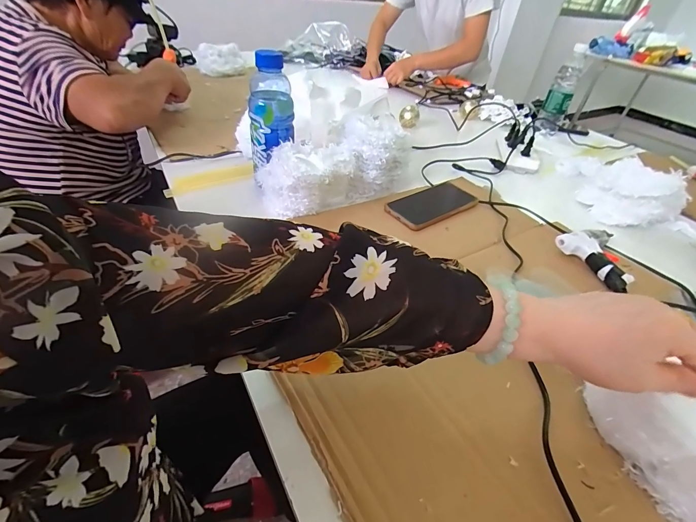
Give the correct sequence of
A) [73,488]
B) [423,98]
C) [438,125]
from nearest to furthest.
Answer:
[73,488], [438,125], [423,98]

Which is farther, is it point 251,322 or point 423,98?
point 423,98

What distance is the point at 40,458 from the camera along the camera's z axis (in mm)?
171

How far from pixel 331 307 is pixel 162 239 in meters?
0.102

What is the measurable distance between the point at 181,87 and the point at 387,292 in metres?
0.835

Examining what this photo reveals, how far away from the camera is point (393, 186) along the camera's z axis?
0.650 metres

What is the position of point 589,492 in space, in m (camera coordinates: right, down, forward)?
(0.193, 0.185, 0.269)

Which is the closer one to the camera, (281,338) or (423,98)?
(281,338)

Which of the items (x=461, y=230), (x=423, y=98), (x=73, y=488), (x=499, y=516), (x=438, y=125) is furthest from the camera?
(x=423, y=98)

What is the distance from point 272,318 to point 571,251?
49.0 cm

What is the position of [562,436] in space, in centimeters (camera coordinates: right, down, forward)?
(19.2, 15.7, 30.1)

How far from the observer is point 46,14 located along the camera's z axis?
2.406 feet

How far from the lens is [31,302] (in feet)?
0.412

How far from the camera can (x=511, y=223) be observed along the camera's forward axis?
22.90 inches

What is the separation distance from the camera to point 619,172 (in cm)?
64.5

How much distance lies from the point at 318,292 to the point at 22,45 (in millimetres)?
835

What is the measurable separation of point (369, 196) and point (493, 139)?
568 mm

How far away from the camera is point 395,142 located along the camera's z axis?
612 mm

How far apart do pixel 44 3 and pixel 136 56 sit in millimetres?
654

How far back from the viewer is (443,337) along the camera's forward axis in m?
0.233

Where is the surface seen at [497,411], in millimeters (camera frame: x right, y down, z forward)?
(140, 140, 314)

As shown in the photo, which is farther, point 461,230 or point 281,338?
point 461,230

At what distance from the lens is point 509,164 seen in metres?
0.776
